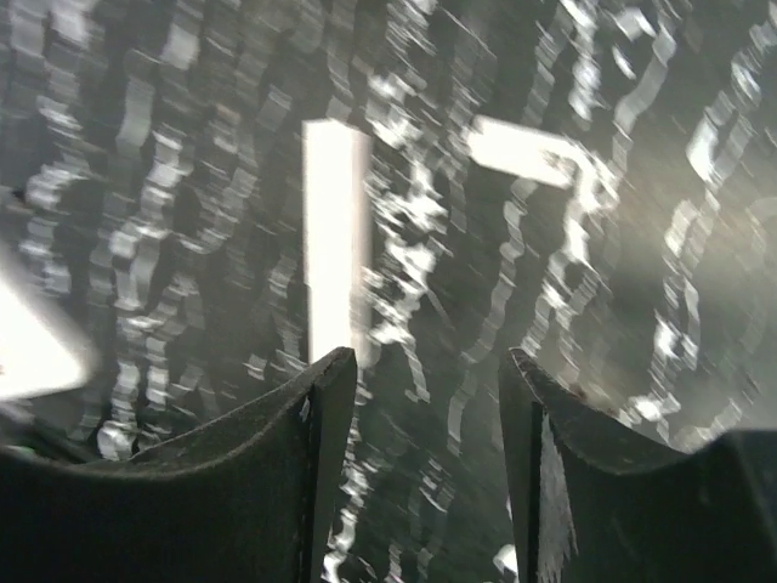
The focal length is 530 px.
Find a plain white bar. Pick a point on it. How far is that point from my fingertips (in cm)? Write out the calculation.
Where the fingertips would meet: pixel (423, 359), depth ≈ 14.9 cm
Plain white bar: pixel (338, 146), depth ≈ 31.8 cm
Forward = object depth - fingertip depth = 31.8 - 14.9 = 16.9 cm
Right of the fingertips ≈ -6.1 cm
Down from the fingertips ≈ -10.9 cm
Total distance = √(forward² + right² + down²) = √(16.9² + (-6.1)² + (-10.9)²) = 21.0 cm
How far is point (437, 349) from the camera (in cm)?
33.5
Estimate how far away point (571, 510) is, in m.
0.065
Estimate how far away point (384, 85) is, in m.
0.336
